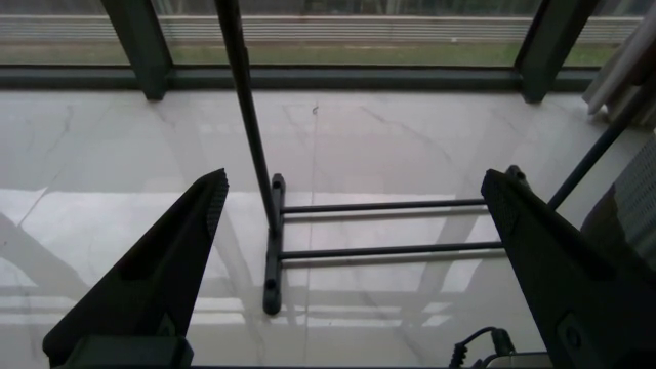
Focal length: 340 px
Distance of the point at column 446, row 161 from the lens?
approximately 1.08 metres
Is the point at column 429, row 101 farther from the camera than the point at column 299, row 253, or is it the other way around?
the point at column 429, row 101
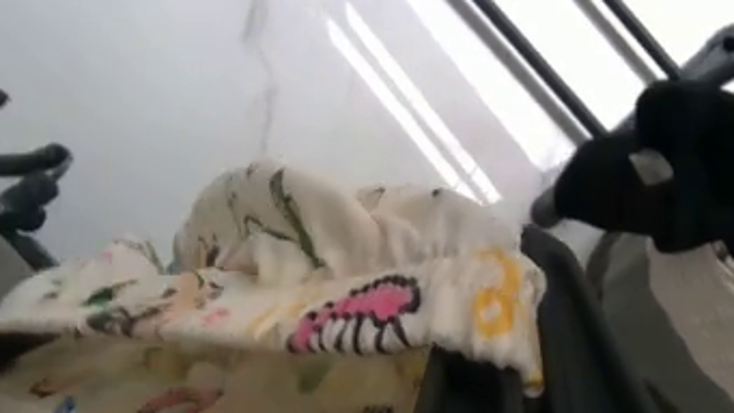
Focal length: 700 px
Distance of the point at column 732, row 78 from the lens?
approximately 0.71 metres
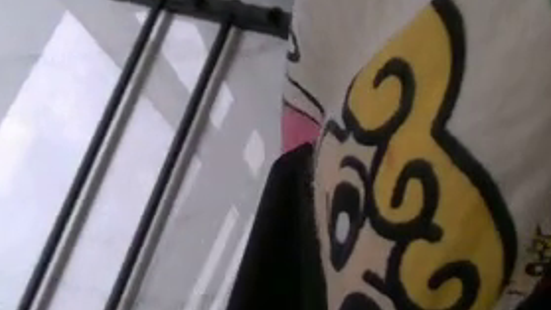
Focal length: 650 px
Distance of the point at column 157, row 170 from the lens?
approximately 1.09 metres
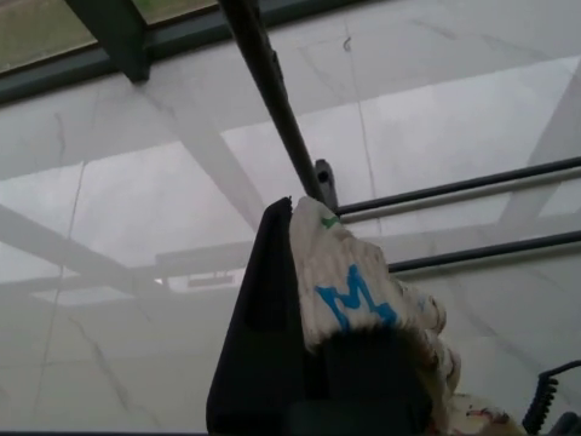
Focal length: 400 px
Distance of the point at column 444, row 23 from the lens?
approximately 1.00 metres
